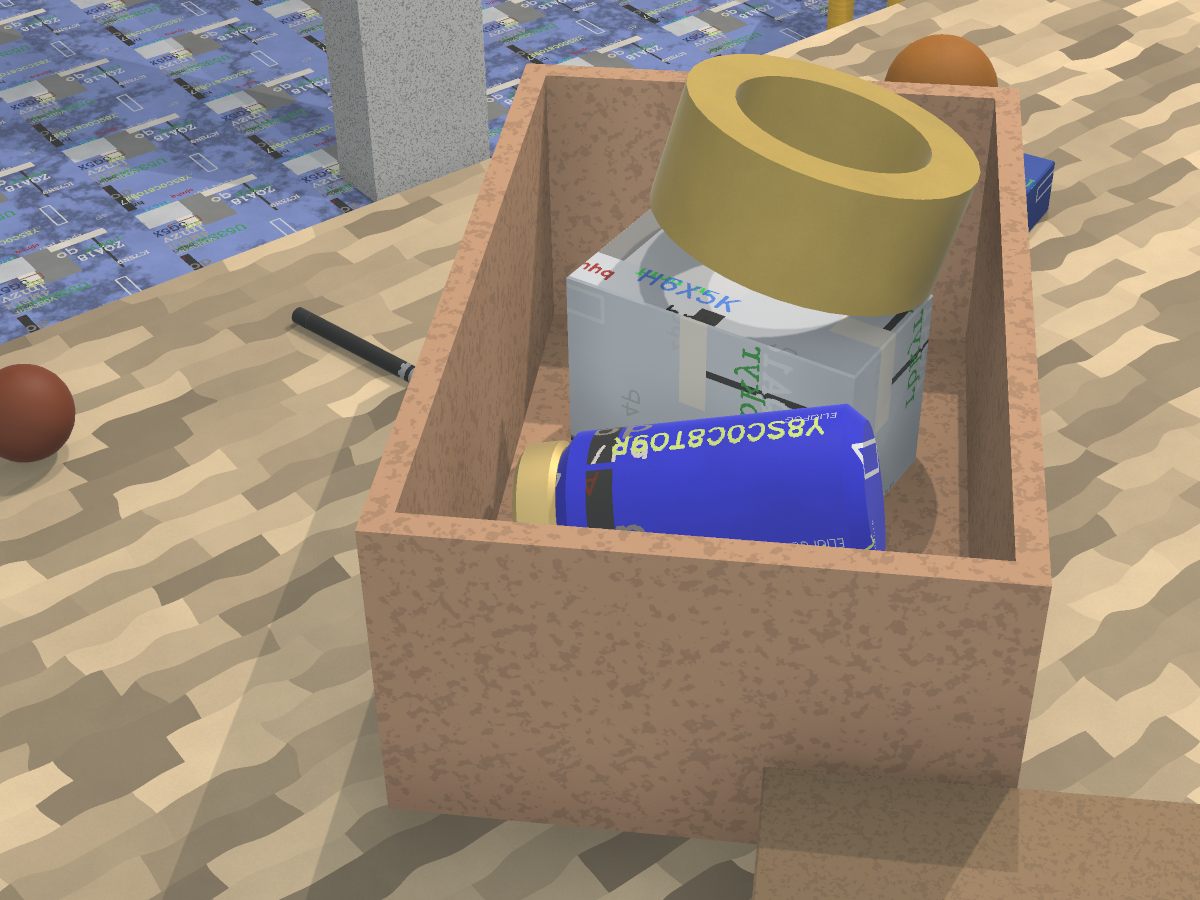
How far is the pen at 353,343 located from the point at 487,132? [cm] Close to 156.5 cm.
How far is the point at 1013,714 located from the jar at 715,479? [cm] Close to 12.2 cm.
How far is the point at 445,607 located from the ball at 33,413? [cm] Close to 26.3 cm.
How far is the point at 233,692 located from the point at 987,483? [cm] Close to 27.3 cm.
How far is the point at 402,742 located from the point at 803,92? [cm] Close to 29.9 cm.
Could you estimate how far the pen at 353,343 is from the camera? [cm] Somewhere near 84.3 cm.
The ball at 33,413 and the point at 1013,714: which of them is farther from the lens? The ball at 33,413, by depth.
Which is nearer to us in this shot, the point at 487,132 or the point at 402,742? The closer one is the point at 402,742.
